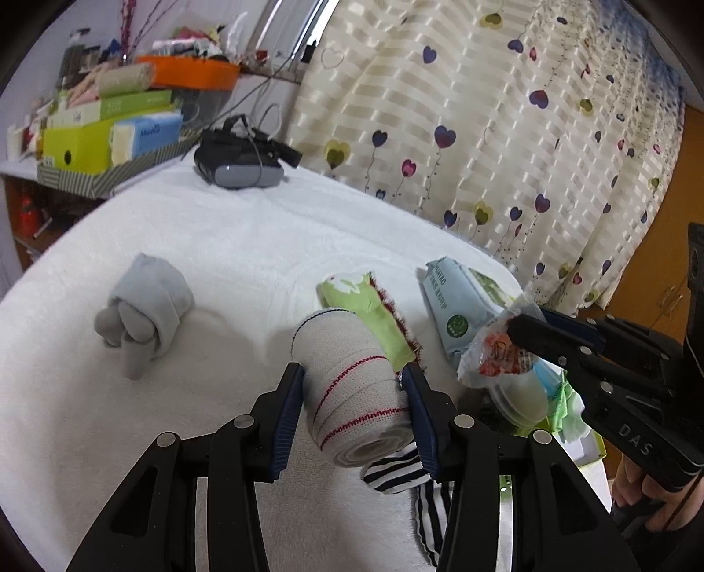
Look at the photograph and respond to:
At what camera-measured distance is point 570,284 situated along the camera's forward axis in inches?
32.85

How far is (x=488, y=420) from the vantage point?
180 mm

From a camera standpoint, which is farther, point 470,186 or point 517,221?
point 517,221

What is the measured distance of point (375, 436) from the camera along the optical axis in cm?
8.8

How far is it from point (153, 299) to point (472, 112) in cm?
75.9

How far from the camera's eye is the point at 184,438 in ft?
0.393

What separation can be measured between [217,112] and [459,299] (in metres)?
0.776

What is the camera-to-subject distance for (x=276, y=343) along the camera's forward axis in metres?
0.199

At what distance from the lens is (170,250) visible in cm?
21.7

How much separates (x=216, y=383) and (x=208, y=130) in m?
0.348

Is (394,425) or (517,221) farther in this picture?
(517,221)

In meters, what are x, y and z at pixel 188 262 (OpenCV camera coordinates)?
(-0.150, -0.033, 0.217)

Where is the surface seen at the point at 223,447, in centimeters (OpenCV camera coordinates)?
(-3.6, 4.2, 6.2)

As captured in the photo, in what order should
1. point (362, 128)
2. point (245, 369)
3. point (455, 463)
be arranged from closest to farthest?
point (455, 463) < point (245, 369) < point (362, 128)

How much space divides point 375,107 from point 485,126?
283 mm

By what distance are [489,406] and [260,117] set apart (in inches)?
31.23

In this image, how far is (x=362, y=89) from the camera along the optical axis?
500 millimetres

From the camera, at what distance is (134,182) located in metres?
0.275

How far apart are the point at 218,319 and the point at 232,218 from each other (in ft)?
0.517

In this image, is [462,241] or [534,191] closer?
[462,241]

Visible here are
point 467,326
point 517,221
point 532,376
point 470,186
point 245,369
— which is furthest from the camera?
point 517,221

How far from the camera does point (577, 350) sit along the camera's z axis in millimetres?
97

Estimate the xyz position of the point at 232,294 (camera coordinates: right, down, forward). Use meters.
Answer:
(-0.101, -0.004, 0.214)
